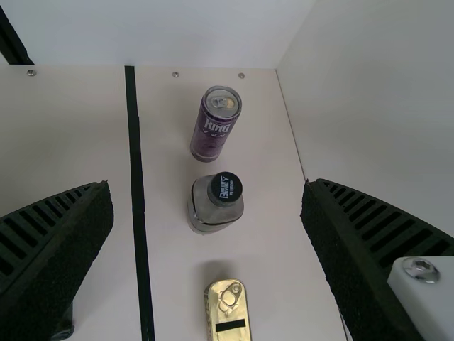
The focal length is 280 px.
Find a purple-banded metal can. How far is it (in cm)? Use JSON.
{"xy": [220, 111], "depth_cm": 37.7}
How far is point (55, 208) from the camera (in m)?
0.088
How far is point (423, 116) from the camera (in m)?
0.316
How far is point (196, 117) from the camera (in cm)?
53.8
